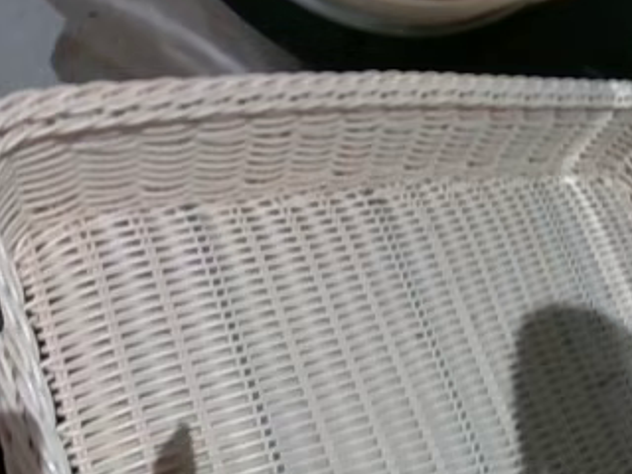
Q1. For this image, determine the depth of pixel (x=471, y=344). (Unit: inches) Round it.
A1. 16 inches

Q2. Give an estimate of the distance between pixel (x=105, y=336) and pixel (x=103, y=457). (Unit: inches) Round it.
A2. 2 inches

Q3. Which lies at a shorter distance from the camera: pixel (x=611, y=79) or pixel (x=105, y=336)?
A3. Pixel (x=105, y=336)

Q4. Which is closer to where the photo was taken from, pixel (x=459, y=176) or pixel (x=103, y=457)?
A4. Pixel (x=103, y=457)

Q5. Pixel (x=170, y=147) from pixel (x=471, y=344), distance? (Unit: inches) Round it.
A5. 7 inches

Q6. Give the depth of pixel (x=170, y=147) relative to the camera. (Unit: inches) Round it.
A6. 12 inches

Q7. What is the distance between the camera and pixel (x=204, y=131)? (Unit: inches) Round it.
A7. 12 inches

